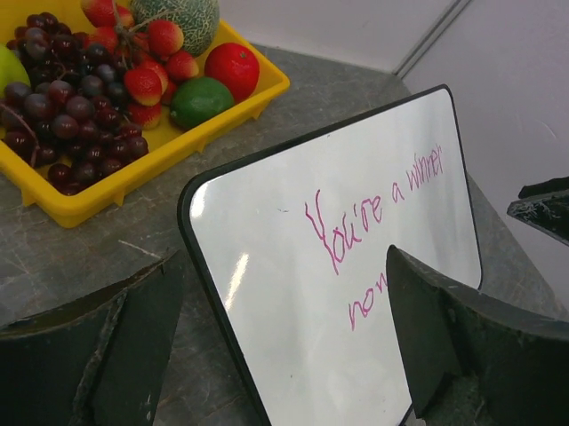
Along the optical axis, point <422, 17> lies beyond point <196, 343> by 509 millimeters.
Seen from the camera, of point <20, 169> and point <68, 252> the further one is point <68, 252>.
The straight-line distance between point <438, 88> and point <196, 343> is 403 millimeters.
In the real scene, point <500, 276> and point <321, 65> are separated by 546 millimeters, point to point.
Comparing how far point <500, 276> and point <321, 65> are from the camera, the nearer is point <500, 276>.
